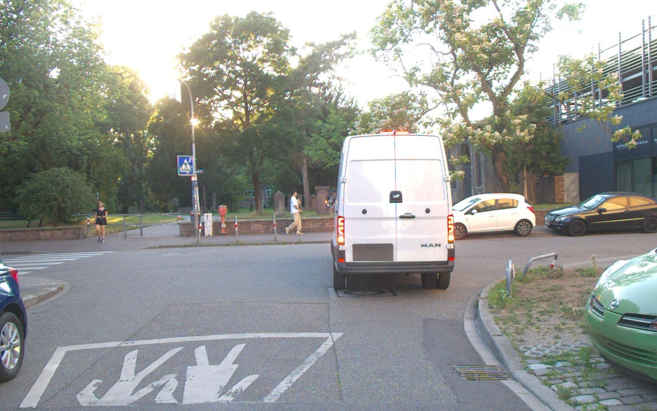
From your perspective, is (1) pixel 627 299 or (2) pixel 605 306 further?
(2) pixel 605 306

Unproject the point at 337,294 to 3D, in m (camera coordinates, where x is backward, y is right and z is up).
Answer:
(-9.84, 0.15, -1.42)

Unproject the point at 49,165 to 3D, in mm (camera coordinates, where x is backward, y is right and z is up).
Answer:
(-29596, -13901, 1921)

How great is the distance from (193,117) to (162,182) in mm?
26813

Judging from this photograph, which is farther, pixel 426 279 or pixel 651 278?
pixel 426 279

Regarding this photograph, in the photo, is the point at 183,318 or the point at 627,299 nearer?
the point at 627,299

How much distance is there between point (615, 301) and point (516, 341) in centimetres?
148

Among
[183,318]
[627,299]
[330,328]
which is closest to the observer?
[627,299]

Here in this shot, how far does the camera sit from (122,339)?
22.8ft

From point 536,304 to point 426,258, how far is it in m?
1.94

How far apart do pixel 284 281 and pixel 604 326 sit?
707 centimetres

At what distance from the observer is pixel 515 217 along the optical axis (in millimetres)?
21909

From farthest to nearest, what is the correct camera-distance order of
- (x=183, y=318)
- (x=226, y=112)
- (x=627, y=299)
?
(x=226, y=112)
(x=183, y=318)
(x=627, y=299)

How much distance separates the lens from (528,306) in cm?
792

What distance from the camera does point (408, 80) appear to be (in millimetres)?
23189

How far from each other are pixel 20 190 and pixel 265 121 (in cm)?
1776

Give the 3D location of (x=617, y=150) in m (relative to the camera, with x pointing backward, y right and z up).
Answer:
(-33.41, 16.40, 2.96)

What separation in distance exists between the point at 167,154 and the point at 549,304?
61.6 metres

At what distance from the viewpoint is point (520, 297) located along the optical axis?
8.43 metres

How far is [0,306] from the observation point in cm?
517

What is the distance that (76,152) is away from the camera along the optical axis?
113 ft

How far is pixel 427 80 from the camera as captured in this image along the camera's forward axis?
24.1 m

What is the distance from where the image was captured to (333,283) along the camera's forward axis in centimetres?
1101
